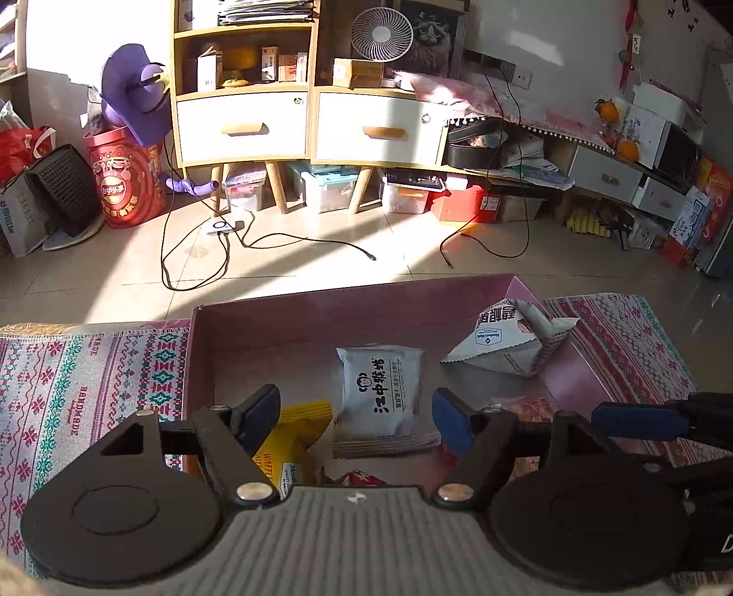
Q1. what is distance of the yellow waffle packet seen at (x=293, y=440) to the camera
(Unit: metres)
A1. 0.150 meters.

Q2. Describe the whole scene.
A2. A black gripper reaches over a shallow pink box holding several snack packets, which rests on a colourful patterned cloth. Behind it is a sunlit room with a tiled floor, loose black cables and a wooden cabinet with white drawers. Bags and a red drum stand to the left, and a microwave sits on the right.

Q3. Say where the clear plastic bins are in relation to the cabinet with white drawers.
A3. The clear plastic bins are on the floor under the cabinet.

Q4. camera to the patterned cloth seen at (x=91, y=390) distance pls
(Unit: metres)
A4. 0.189 meters.

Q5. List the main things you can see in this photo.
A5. A pink box of snack packets, a patterned cloth, a black gripper, a wooden cabinet with white drawers, a small fan, a red drum, storage bins, cables and a microwave.

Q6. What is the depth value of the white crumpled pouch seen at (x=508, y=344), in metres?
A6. 0.203 meters.

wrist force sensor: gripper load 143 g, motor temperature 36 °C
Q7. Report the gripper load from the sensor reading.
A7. 143 g

